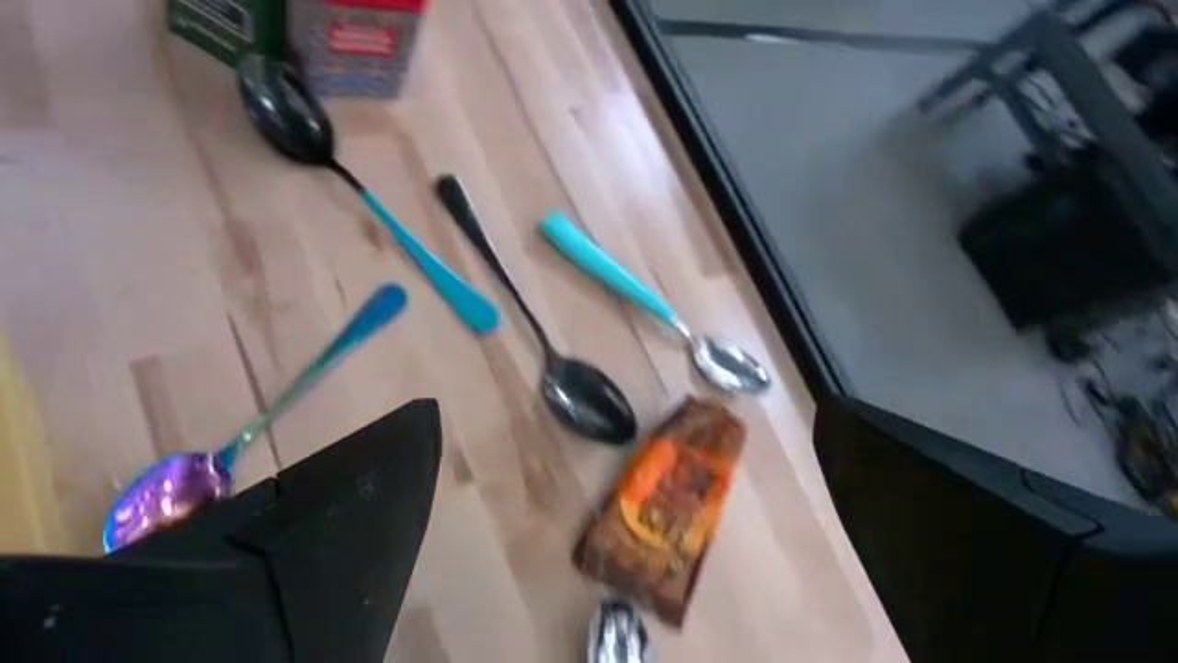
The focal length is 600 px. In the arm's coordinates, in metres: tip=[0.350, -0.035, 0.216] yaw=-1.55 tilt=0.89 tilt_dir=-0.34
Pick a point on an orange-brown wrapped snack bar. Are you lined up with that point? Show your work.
Orange-brown wrapped snack bar: pixel (667, 498)
Going straight down, the gripper lands at: (426, 550)
Offset right in the picture ≈ 0.136 m
Offset up in the picture ≈ 0.034 m
Picture right, in the arm's axes = (cos(yaw), sin(yaw)) = (cos(-1.55), sin(-1.55)) = (0.021, -1.000)
Picture up, in the arm's axes = (-sin(yaw), cos(yaw)) = (1.000, 0.021)
Move = offset right · picture right + offset up · picture up = 0.136 · (0.021, -1.000) + 0.034 · (1.000, 0.021) = (0.037, -0.135) m
Target = tip + move = (0.350, -0.035) + (0.037, -0.135) = (0.387, -0.170) m
Distance to move = √(0.037² + (-0.135)²) = 0.140 m
Lined up (within 0.02 m)? 0.140 ≥ 0.02, so no
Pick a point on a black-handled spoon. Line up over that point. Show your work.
Black-handled spoon: pixel (551, 350)
Going straight down, the gripper lands at: (426, 550)
Offset right in the picture ≈ 0.063 m
Offset up in the picture ≈ 0.121 m
Picture right, in the arm's axes = (cos(yaw), sin(yaw)) = (cos(-1.55), sin(-1.55)) = (0.021, -1.000)
Picture up, in the arm's axes = (-sin(yaw), cos(yaw)) = (1.000, 0.021)
Move = offset right · picture right + offset up · picture up = 0.063 · (0.021, -1.000) + 0.121 · (1.000, 0.021) = (0.122, -0.060) m
Target = tip + move = (0.350, -0.035) + (0.122, -0.060) = (0.472, -0.095) m
Distance to move = √(0.122² + (-0.060)²) = 0.136 m
Already lined up (within 0.02 m)? 0.136 ≥ 0.02, so no
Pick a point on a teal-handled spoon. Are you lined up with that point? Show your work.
Teal-handled spoon: pixel (634, 302)
Going straight down, the gripper lands at: (426, 550)
Offset right in the picture ≈ 0.121 m
Offset up in the picture ≈ 0.166 m
Picture right, in the arm's axes = (cos(yaw), sin(yaw)) = (cos(-1.55), sin(-1.55)) = (0.021, -1.000)
Picture up, in the arm's axes = (-sin(yaw), cos(yaw)) = (1.000, 0.021)
Move = offset right · picture right + offset up · picture up = 0.121 · (0.021, -1.000) + 0.166 · (1.000, 0.021) = (0.169, -0.118) m
Target = tip + move = (0.350, -0.035) + (0.169, -0.118) = (0.519, -0.153) m
Distance to move = √(0.169² + (-0.118)²) = 0.206 m
Lined up (within 0.02 m)? 0.206 ≥ 0.02, so no
